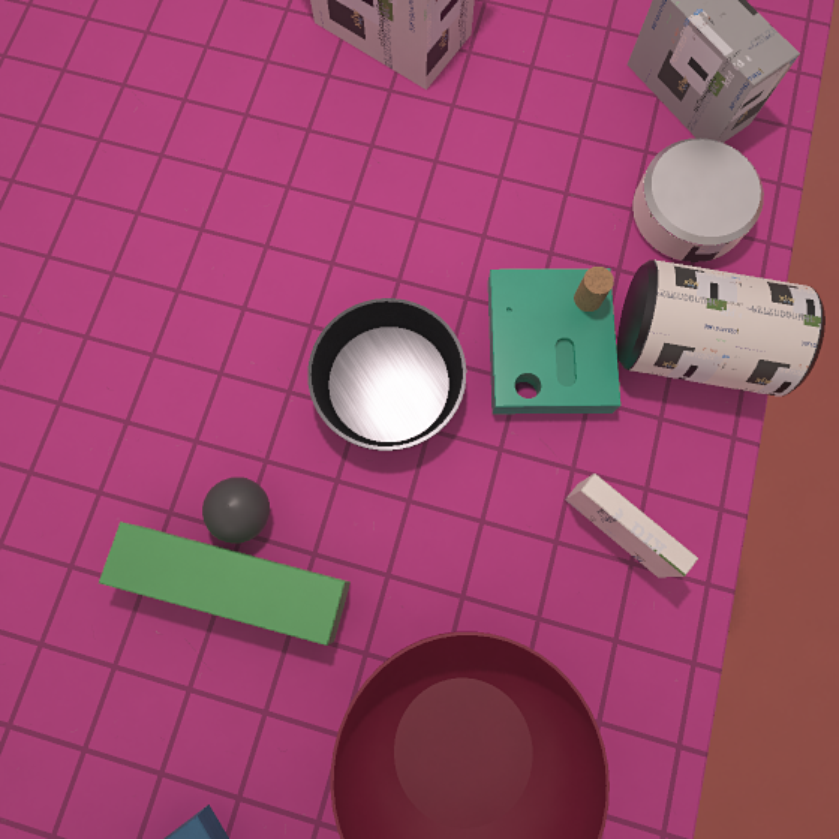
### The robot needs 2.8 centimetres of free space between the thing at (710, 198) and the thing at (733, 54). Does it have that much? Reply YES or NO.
NO.

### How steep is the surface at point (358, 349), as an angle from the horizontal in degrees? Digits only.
0

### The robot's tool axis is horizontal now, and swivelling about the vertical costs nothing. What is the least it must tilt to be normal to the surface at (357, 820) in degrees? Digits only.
20

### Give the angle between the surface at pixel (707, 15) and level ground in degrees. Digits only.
0

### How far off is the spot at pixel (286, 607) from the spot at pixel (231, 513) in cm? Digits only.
6.7

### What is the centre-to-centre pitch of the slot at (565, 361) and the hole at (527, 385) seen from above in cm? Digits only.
3.1

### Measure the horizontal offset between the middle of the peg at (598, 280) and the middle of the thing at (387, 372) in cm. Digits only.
15.1

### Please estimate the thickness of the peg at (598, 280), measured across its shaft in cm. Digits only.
2.0

